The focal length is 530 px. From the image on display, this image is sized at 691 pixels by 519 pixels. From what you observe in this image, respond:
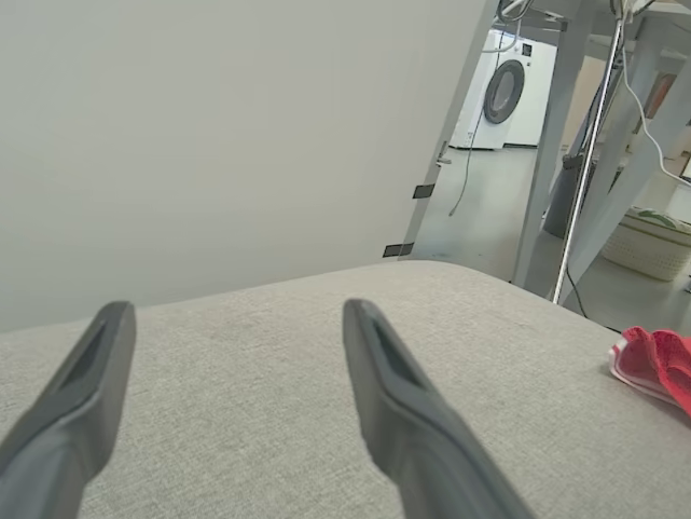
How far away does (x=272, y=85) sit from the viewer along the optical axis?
555 millimetres

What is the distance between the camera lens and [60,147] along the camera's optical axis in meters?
0.416

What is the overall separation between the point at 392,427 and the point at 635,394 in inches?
15.87

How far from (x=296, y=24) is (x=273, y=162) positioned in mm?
143

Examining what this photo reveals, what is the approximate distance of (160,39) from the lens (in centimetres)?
44.6

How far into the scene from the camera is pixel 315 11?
0.557 m

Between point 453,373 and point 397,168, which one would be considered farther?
point 397,168

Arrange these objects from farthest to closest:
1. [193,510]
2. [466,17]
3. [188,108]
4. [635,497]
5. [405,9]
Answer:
1. [466,17]
2. [405,9]
3. [188,108]
4. [635,497]
5. [193,510]

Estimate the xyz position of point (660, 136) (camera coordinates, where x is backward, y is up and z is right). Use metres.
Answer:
(-1.065, 0.214, 0.539)

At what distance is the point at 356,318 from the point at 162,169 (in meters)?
0.446

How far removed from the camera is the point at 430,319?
455mm

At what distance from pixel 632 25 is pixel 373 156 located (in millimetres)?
777

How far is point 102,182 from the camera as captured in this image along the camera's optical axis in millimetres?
457

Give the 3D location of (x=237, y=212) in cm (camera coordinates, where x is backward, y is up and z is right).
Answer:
(-59.3, 5.5, -12.2)

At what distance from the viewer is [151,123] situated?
1.541 feet

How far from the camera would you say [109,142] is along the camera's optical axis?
0.447 meters

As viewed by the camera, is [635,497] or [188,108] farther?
[188,108]

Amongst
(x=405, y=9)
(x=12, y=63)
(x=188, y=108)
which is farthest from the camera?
(x=405, y=9)

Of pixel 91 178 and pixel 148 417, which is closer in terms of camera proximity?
pixel 148 417

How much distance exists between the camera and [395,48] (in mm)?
663

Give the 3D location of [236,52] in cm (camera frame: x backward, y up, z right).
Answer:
(-50.8, 20.2, -10.5)

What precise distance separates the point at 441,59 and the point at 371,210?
0.210 m

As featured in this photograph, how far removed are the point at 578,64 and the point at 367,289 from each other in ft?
3.092
